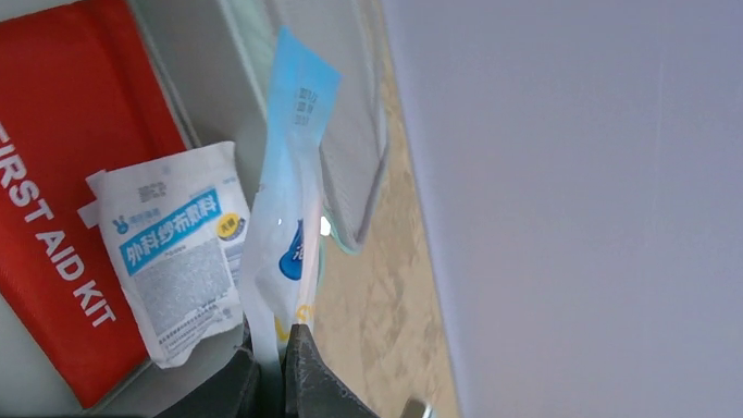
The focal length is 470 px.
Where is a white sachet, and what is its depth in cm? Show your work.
Position in the image: (172, 257)
Edge pixels: (159, 159), (203, 338)
Size in pixels = √((203 - 159)² + (338 - 159)²) = 184 px
Actual size ≈ 10.7 cm
Distance = focal length · actual size / size in pixels = 470 · 10.7 / 184 = 27.3 cm
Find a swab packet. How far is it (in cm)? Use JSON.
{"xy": [288, 197], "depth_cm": 12.2}
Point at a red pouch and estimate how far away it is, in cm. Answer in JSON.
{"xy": [25, 186], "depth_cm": 22.2}
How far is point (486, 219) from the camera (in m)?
0.564
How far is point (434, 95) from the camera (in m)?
0.521
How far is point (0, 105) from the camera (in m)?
0.211
